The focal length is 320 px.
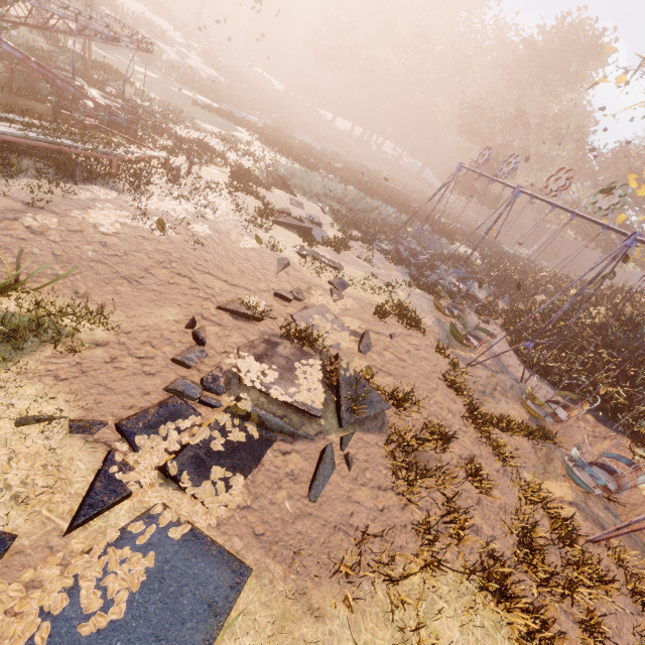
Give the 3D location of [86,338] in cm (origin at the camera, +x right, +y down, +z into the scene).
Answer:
(-438, 29, 598)

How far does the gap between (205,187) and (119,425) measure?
11971 millimetres

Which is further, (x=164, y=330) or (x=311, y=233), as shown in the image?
(x=311, y=233)

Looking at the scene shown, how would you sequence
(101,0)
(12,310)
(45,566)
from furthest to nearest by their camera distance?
(101,0), (12,310), (45,566)

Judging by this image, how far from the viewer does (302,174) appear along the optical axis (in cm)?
2423

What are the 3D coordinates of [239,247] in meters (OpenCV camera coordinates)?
(-3.02, -2.72, 11.70)

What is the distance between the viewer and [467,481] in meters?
7.35

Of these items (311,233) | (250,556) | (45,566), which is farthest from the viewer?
(311,233)

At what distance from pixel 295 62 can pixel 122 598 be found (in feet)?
266

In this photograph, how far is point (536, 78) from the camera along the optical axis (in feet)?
147

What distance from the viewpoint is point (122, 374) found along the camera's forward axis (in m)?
5.71

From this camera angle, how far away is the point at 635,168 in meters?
39.7

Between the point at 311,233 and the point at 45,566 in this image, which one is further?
the point at 311,233

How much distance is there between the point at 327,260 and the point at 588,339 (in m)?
12.9

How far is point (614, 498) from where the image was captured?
404 inches

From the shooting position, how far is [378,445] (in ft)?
22.9

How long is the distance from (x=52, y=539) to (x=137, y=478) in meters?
0.99

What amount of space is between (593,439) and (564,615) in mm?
9133

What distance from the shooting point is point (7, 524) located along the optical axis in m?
3.48

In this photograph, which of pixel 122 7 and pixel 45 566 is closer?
pixel 45 566

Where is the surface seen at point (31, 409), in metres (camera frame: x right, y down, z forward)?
(-4.19, 1.26, 4.65)

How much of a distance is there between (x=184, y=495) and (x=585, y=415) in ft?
51.6

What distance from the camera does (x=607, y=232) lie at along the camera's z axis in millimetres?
41875
